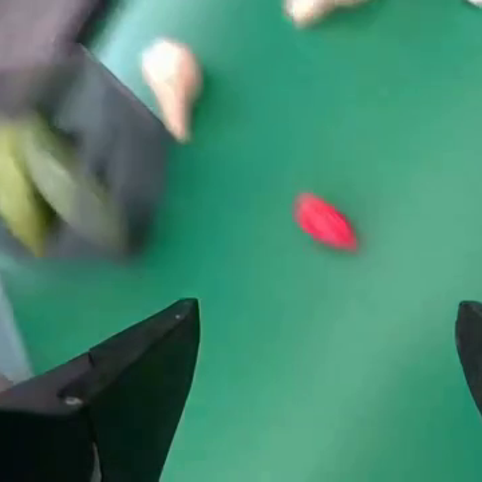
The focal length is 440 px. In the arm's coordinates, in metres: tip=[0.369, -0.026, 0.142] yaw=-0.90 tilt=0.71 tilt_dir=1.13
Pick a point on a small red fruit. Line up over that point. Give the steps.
Small red fruit: pixel (326, 220)
Going straight down, the gripper lands at: (389, 344)
Gap right in the picture: about -0.029 m
Gap up in the picture: about 0.071 m
Picture right, in the arm's axes = (cos(yaw), sin(yaw)) = (cos(-0.90), sin(-0.90)) = (0.622, -0.783)
Picture up, in the arm's axes = (-sin(yaw), cos(yaw)) = (0.783, 0.622)
Move = gap right * picture right + gap up * picture up = -0.029 * (0.622, -0.783) + 0.071 * (0.783, 0.622) = (0.038, 0.067) m
Target = tip + move = (0.369, -0.026) + (0.038, 0.067) = (0.407, 0.041) m
Distance to move = sqrt(0.038^2 + 0.067^2) = 0.077 m
Lined up already (within 0.02 m)? 0.077 >= 0.02, so no
